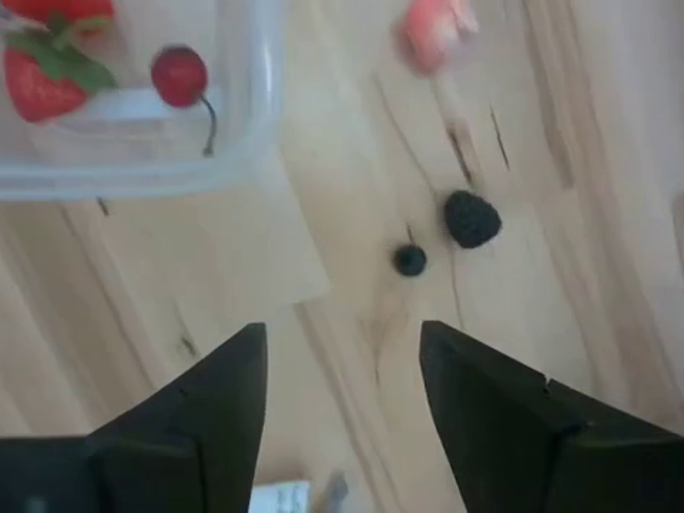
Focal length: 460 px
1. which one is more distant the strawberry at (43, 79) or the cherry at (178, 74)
the cherry
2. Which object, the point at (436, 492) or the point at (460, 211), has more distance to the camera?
the point at (436, 492)
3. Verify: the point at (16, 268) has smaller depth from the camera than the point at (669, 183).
yes
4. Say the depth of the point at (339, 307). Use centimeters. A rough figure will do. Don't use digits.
twenty-three centimetres
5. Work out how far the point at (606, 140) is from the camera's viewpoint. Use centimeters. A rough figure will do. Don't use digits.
twenty-four centimetres
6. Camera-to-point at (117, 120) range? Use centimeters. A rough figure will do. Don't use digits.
nineteen centimetres
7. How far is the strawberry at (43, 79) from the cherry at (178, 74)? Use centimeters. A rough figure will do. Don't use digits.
five centimetres
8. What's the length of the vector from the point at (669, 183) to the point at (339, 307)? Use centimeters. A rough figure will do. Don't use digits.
eighteen centimetres
